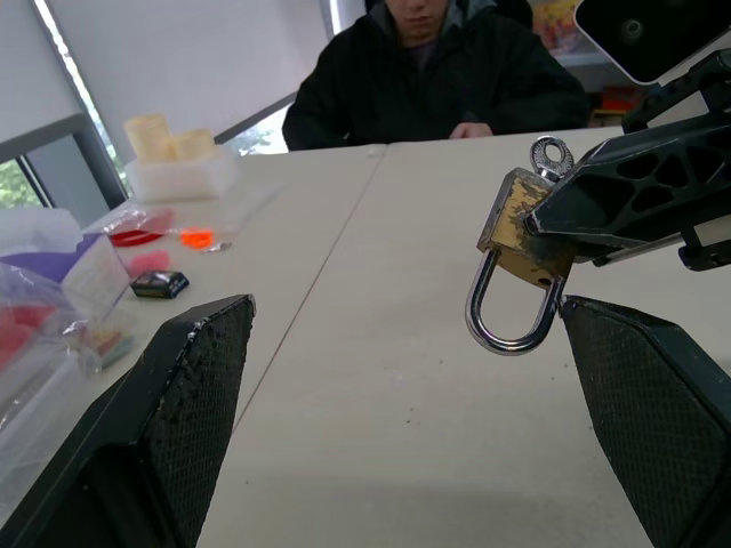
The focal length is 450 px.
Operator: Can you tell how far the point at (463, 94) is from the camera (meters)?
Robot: The depth is 0.903 meters.
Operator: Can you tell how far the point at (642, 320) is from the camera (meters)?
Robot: The depth is 0.077 meters.
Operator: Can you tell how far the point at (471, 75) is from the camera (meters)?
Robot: The depth is 0.898 meters.
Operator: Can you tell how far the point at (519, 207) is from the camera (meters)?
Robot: The depth is 0.110 meters.
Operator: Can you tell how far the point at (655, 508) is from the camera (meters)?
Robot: The depth is 0.070 meters.
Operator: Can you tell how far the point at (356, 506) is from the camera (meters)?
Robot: The depth is 0.225 meters.
